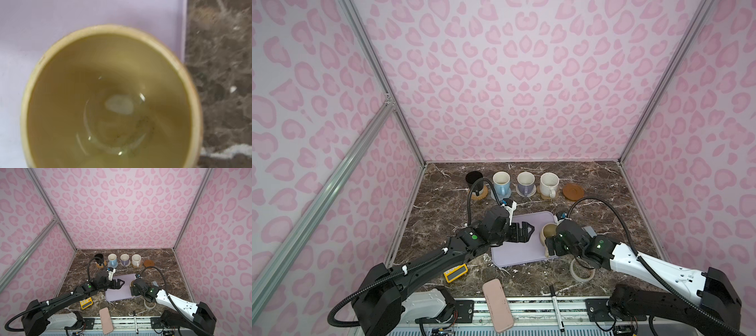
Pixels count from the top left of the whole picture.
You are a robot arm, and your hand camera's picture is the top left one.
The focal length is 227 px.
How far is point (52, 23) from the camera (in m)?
0.214
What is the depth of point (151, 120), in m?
0.176
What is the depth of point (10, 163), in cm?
19.3
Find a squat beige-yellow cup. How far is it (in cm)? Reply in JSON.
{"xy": [110, 122], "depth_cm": 18.2}
